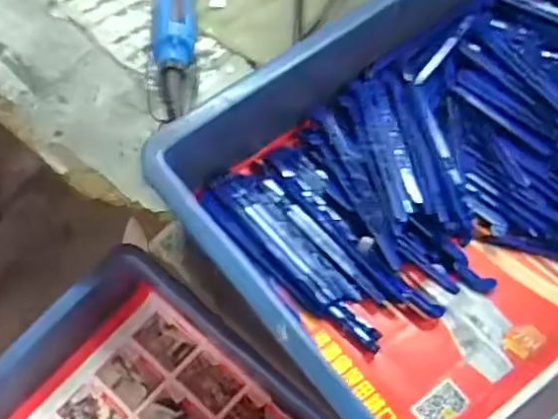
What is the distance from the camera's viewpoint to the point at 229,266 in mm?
342

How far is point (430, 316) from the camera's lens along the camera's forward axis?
0.396m

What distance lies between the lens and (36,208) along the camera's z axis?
1103mm

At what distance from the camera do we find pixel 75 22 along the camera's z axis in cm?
53.1

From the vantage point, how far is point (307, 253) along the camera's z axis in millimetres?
410

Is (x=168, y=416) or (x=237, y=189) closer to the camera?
(x=237, y=189)

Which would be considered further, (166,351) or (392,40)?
(166,351)

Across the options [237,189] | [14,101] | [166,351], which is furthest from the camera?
[166,351]

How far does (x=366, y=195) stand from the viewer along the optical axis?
1.376 feet

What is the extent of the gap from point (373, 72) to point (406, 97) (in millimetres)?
32

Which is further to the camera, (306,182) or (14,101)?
(14,101)

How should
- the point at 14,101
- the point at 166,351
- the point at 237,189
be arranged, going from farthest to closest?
1. the point at 166,351
2. the point at 14,101
3. the point at 237,189

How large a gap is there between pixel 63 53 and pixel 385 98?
0.271 m

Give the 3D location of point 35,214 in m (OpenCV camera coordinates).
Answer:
(-0.455, 0.016, 1.104)

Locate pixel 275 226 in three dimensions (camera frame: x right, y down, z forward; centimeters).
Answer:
(-0.3, 1.5, 42.1)

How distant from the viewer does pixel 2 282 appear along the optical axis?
1.103 meters

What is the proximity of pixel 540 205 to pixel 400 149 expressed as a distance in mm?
107

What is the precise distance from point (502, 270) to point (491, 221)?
37mm

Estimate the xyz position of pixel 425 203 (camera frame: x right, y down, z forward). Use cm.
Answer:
(10.1, -0.1, 41.6)

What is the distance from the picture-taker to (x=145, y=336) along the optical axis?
0.562 metres

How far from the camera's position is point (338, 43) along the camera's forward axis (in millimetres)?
427

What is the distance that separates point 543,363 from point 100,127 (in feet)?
1.217

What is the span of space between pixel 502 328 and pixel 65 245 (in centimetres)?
88.4
